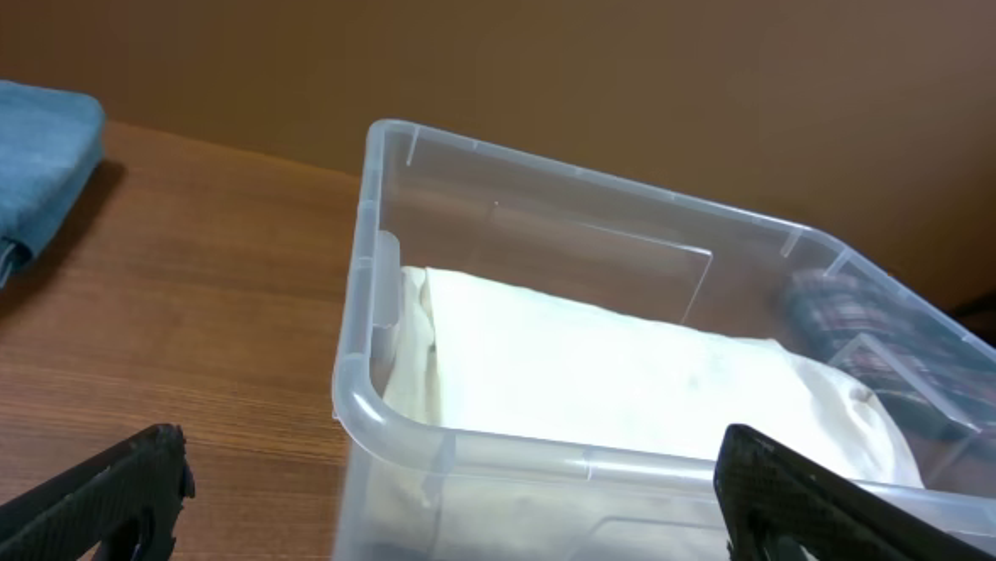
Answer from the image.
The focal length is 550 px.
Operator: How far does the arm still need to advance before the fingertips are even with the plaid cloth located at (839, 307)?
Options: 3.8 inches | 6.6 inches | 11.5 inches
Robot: 11.5 inches
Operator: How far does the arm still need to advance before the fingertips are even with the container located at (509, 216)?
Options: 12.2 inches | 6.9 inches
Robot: 12.2 inches
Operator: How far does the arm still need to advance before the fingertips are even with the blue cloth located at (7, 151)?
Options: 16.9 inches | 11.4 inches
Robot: 11.4 inches
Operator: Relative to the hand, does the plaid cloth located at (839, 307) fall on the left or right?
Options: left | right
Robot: right
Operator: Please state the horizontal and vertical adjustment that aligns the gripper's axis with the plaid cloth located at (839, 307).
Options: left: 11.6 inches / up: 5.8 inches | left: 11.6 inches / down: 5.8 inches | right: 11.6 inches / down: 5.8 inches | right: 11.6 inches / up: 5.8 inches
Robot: right: 11.6 inches / down: 5.8 inches
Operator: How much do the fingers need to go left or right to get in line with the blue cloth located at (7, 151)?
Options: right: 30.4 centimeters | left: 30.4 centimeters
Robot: left: 30.4 centimeters
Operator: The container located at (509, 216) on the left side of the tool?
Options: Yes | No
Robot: No
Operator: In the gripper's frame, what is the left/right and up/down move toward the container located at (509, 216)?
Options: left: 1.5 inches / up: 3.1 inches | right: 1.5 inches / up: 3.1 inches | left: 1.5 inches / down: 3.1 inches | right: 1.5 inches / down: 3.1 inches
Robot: right: 1.5 inches / down: 3.1 inches
